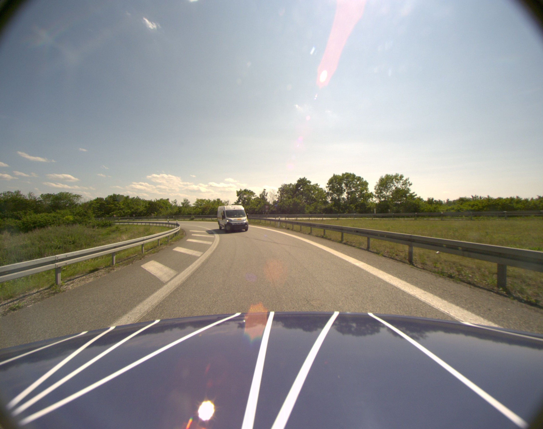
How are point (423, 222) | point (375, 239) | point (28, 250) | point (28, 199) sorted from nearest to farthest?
point (375, 239) < point (423, 222) < point (28, 250) < point (28, 199)

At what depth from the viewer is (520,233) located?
9.89 metres

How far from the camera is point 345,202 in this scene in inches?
1427

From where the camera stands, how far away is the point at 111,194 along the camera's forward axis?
79.4 m

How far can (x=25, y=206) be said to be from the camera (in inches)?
2772

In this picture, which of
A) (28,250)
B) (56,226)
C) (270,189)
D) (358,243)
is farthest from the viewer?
(270,189)

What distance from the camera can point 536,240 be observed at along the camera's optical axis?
8071 mm

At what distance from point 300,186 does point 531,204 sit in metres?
36.1

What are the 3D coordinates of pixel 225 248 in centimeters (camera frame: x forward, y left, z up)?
(961, 236, -161)

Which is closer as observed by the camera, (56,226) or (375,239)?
(375,239)

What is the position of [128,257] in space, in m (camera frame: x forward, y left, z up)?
(8.71, 6.60, -1.86)

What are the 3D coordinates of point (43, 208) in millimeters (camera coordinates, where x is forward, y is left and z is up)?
(73227, 88039, 3102)

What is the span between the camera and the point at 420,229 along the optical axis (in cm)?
1296

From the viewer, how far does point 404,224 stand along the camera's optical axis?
17.1 meters

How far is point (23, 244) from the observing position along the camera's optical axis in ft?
78.8

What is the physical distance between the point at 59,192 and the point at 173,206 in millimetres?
46344

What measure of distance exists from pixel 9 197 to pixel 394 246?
122 metres

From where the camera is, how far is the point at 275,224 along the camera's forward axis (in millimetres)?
24876

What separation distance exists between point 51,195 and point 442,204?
12742 centimetres

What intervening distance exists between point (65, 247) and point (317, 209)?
3897 cm

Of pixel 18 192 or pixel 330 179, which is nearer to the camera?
pixel 330 179

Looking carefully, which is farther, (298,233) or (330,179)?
(330,179)

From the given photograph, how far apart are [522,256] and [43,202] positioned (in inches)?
4667
